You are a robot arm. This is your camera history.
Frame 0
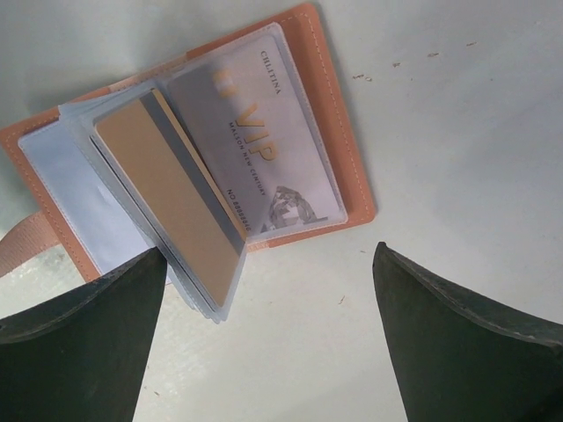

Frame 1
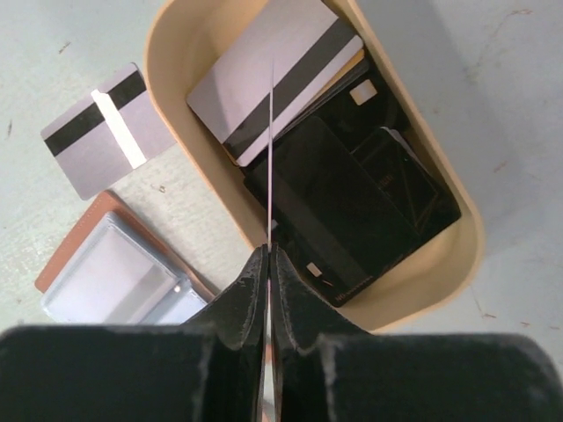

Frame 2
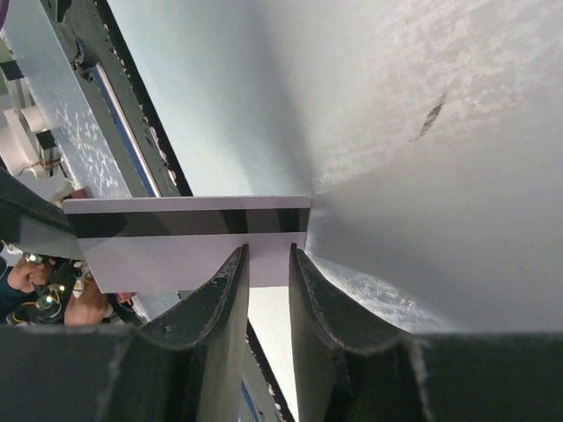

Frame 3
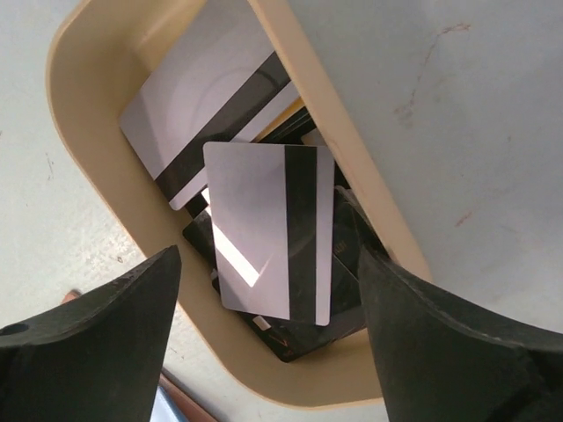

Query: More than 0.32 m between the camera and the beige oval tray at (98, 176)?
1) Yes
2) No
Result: 2)
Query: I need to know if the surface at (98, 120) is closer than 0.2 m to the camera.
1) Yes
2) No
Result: 1)
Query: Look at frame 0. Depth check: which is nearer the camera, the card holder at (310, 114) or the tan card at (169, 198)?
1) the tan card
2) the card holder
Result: 1)
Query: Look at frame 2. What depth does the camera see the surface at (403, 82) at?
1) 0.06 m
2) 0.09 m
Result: 2)
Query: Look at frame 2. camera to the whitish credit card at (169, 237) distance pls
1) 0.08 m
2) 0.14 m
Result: 2)
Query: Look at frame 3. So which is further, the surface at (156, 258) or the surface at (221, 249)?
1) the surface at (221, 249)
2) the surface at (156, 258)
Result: 1)
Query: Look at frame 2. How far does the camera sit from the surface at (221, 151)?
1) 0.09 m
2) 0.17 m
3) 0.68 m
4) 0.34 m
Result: 2)
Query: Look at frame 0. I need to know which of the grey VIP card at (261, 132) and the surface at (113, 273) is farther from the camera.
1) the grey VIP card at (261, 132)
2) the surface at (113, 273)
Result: 1)
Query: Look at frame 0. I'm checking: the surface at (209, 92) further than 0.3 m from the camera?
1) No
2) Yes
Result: 1)
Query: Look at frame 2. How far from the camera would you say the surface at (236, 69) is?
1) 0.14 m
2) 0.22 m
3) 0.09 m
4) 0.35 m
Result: 1)
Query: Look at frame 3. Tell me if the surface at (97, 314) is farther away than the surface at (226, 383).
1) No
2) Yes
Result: 1)
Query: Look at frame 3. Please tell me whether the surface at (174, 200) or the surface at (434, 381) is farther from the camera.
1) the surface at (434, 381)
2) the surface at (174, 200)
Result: 2)
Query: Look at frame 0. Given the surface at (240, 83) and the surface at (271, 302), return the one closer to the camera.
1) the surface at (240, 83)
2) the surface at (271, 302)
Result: 1)
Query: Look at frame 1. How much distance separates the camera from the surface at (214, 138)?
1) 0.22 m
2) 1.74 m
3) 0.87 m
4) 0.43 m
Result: 1)
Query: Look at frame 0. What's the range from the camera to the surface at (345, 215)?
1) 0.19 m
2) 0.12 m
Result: 1)
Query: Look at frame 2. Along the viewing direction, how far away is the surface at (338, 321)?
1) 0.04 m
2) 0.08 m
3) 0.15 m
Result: 2)
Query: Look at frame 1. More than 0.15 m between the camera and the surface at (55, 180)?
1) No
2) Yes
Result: 2)
